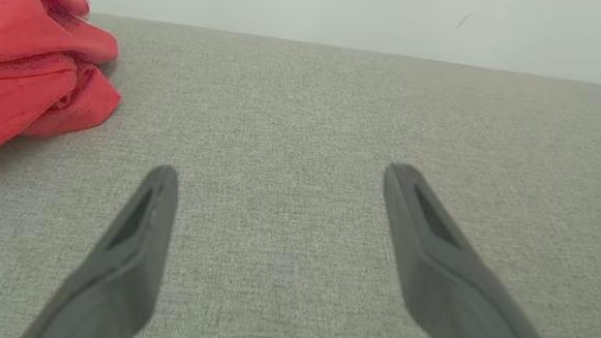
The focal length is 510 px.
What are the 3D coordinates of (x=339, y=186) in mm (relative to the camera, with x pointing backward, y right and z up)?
(-290, 23, -10)

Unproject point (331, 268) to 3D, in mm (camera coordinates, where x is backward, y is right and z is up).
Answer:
(-244, 15, -48)

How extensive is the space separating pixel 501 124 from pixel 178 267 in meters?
0.27

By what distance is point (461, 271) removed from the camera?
0.08m

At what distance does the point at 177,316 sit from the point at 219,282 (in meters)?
0.03

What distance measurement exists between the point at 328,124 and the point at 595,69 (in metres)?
0.55

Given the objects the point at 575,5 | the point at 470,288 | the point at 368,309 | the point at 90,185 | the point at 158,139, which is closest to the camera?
the point at 470,288

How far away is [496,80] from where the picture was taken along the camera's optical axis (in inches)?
18.60

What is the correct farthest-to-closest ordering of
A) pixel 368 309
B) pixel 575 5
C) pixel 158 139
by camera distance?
pixel 575 5
pixel 158 139
pixel 368 309

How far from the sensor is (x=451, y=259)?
3.24 inches

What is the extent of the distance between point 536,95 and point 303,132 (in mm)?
248

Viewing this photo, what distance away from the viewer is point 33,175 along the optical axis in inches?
10.32

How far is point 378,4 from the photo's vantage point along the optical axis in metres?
0.66

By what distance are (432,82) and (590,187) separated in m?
0.15

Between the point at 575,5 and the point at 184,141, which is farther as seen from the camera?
the point at 575,5

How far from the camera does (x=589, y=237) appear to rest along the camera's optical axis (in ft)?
0.96

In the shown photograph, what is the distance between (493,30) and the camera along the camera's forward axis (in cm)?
68.2

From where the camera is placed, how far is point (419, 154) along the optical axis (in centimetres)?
32.8

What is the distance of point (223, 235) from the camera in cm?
24.9

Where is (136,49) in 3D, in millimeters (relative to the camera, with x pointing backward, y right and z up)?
(-411, -137, 100)

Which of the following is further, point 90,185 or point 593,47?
point 593,47

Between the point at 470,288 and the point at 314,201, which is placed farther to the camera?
the point at 314,201

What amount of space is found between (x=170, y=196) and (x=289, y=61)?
34.5cm
